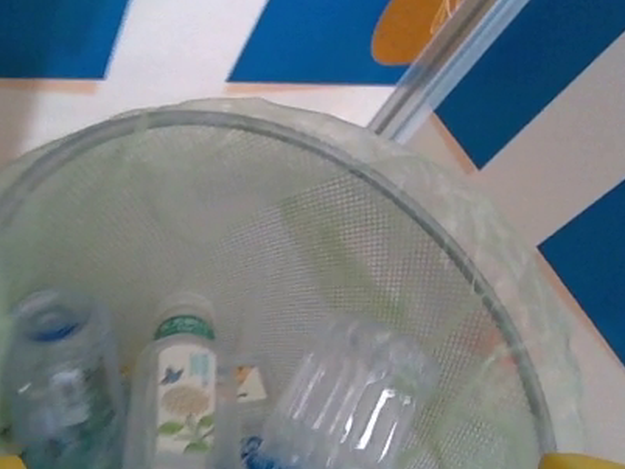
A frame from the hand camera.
Question: i need the depth for the white-labelled bottle at [179, 409]
In metres, please. Just the number.
Answer: 0.300

Question: Going by depth from the camera, is point [185, 20] the nearer one relative to point [193, 303]? Answer yes or no.
Answer: no

Question: How far is point [350, 14] to the white-labelled bottle at [179, 409] (metres)? Just the number.
Answer: 0.438

Question: Quick one: depth of point [350, 14] (metres)? Just the number.
Answer: 0.603

